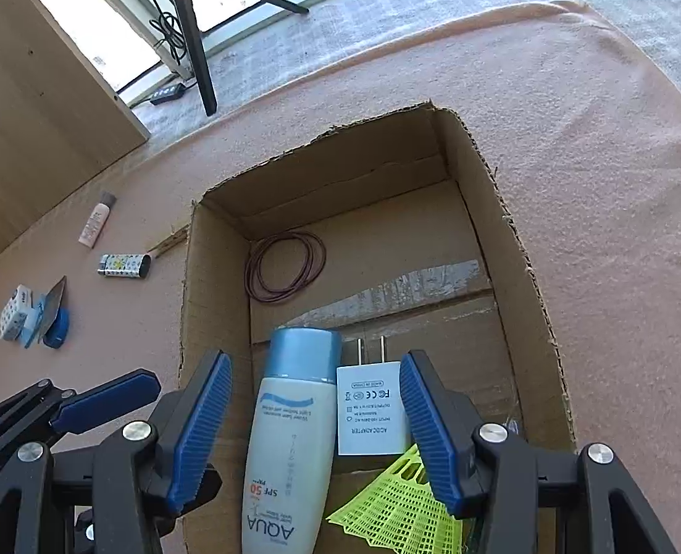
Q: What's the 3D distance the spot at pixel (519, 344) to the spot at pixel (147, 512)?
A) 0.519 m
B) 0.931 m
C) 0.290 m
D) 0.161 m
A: D)
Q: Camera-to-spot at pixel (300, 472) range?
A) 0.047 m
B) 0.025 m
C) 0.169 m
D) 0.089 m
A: C)
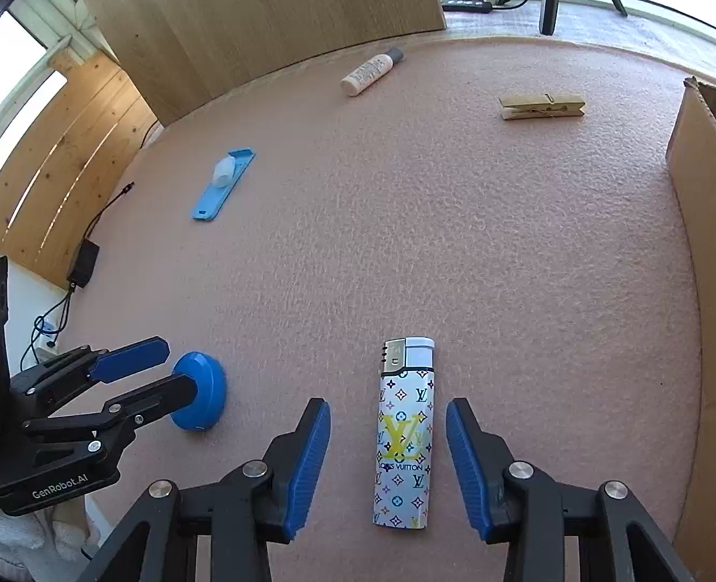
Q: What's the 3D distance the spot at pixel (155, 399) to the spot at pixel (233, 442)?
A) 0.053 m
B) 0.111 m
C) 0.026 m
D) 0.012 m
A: A)
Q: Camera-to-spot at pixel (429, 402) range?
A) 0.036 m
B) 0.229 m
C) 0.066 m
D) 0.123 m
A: D)
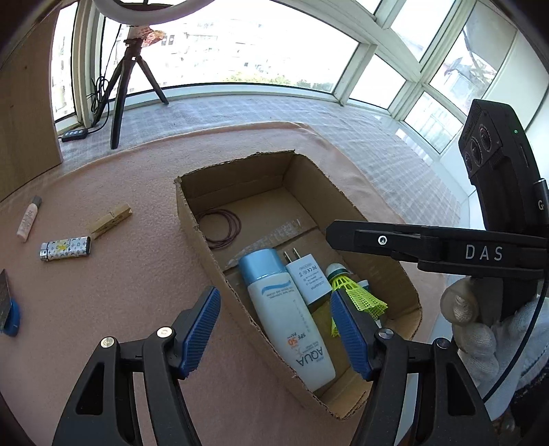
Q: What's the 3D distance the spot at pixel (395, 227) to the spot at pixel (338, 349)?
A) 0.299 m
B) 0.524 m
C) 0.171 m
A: C)
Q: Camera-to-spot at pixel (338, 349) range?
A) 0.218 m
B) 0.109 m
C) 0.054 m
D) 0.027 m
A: A)
